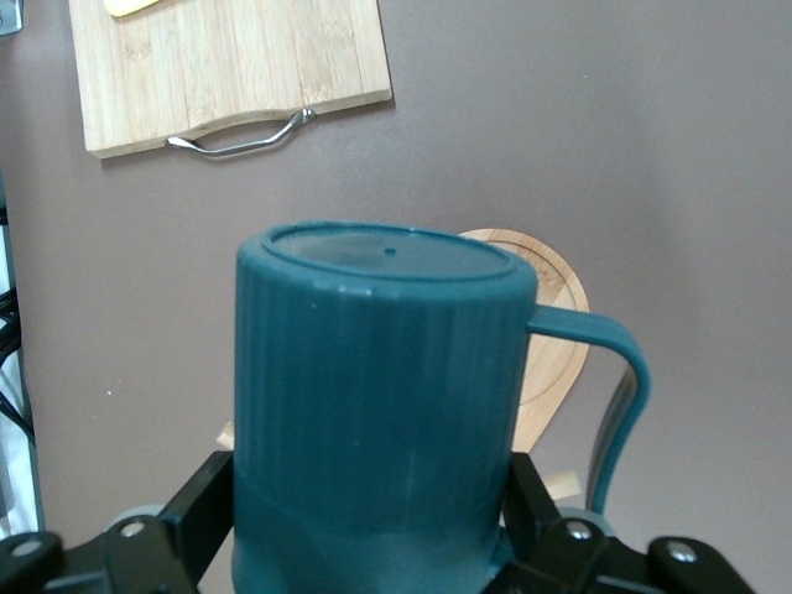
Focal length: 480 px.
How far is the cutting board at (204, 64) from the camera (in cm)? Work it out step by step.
Real span ≈ 24.0 cm
Edge pixels: (79, 79), (383, 44)
Span in pixels = √((383 − 79)² + (79 − 44)²) = 306 px
Depth = focal length × real span ÷ span in pixels = 480 × 24.0 ÷ 306 = 37.6 cm
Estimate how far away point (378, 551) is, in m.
0.11
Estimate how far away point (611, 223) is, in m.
0.35
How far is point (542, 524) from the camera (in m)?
0.11
